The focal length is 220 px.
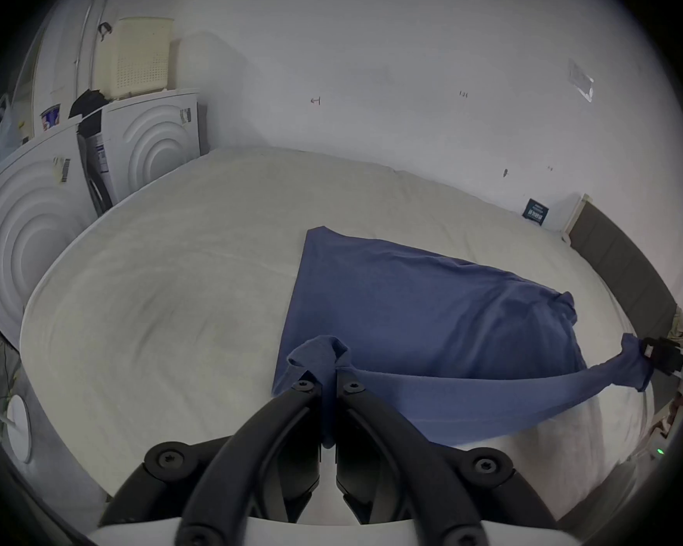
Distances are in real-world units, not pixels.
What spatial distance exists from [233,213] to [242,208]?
0.090 feet

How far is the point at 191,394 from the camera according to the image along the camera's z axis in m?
0.17

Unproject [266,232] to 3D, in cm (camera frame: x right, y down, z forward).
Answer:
(-13.7, -7.4, 38.7)

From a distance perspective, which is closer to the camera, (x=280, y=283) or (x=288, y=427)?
(x=288, y=427)

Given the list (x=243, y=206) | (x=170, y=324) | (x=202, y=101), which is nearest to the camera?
(x=170, y=324)

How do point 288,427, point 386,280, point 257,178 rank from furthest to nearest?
1. point 257,178
2. point 386,280
3. point 288,427

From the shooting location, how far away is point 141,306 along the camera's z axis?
229 mm

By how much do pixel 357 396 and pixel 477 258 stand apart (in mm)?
497

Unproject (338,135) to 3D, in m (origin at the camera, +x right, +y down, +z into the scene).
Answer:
(-0.007, -0.642, 0.901)

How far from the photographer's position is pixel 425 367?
9.68 inches

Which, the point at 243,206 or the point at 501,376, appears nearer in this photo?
the point at 501,376

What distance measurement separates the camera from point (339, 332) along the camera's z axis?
266 mm

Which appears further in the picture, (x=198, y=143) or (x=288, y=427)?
(x=198, y=143)

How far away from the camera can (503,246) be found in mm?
539

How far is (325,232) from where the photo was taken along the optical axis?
41.0 cm

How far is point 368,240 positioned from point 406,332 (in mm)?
200

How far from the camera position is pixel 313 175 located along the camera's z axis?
645 mm

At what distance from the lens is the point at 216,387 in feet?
0.62

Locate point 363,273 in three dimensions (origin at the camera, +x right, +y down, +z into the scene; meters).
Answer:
(0.035, 0.002, 0.348)

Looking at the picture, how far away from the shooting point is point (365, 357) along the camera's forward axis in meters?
0.25

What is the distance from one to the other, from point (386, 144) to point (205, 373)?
1057 mm

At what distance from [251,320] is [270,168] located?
0.57 meters

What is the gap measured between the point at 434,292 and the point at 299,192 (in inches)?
15.71
